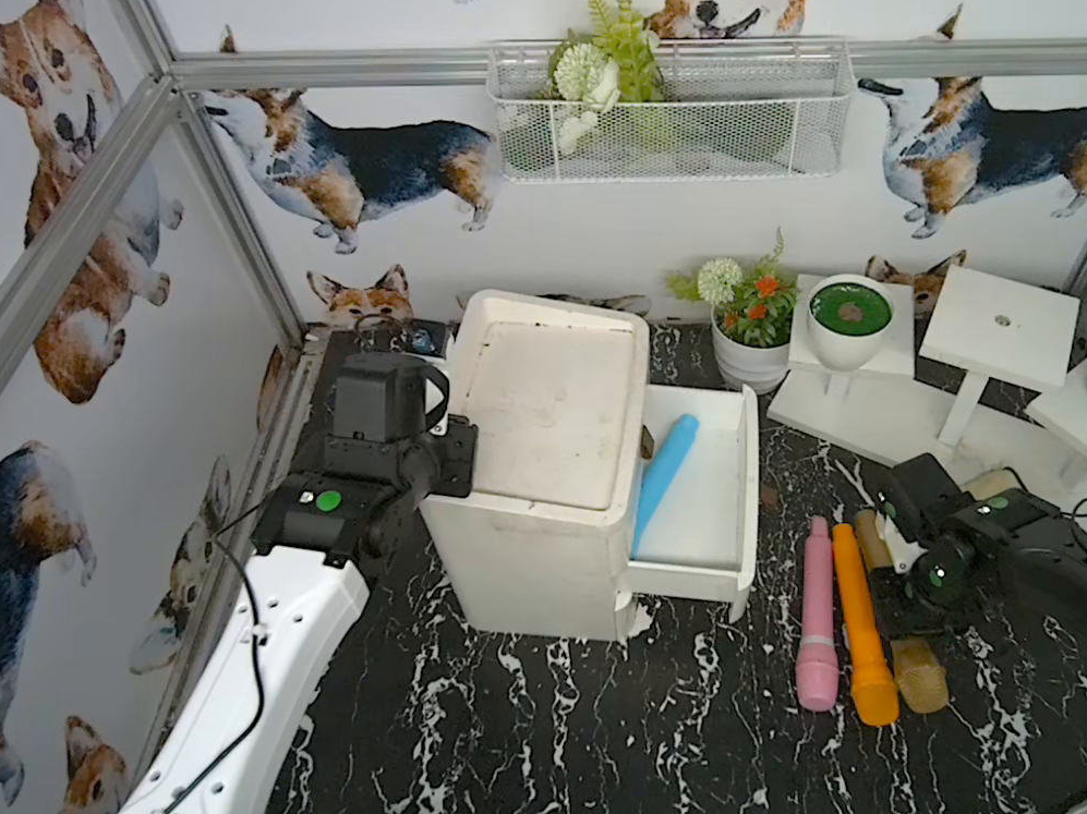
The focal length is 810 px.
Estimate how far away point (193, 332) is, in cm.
85.3
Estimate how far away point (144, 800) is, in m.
0.409
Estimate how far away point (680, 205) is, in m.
1.117
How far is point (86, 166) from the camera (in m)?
0.806
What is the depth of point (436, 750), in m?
0.849
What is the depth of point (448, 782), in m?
0.829
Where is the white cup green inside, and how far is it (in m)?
(848, 317), 0.925 m
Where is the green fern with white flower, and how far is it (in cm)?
(588, 83), 83.5 cm
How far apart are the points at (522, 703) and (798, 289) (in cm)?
59.8
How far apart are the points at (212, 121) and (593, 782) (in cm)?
89.4
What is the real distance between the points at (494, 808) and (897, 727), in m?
0.424
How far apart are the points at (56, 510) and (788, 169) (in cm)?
81.4
